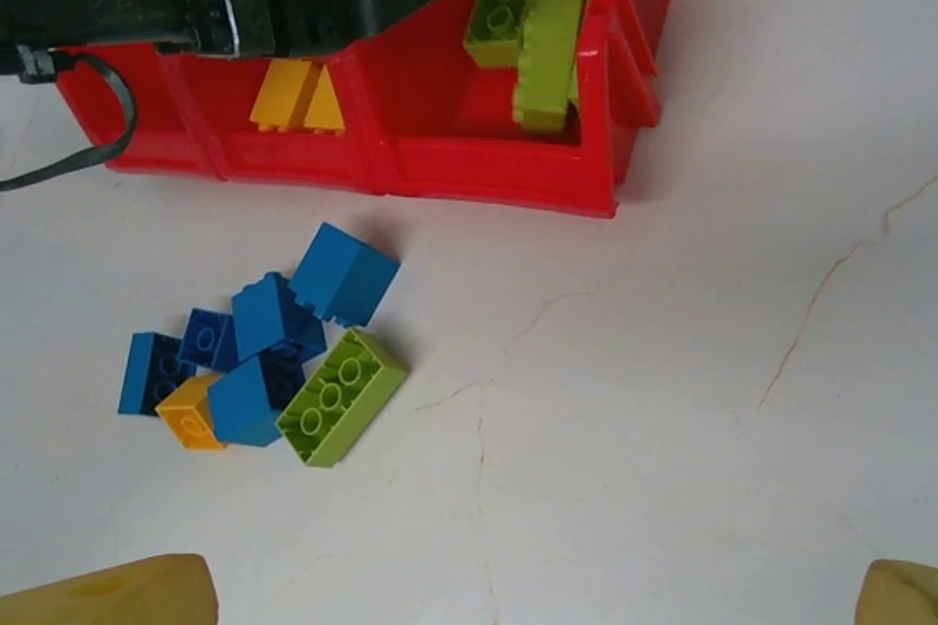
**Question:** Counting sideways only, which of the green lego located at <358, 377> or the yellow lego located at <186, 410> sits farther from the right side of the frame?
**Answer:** the yellow lego

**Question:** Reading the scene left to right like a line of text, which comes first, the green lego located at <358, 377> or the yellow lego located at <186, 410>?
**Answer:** the yellow lego

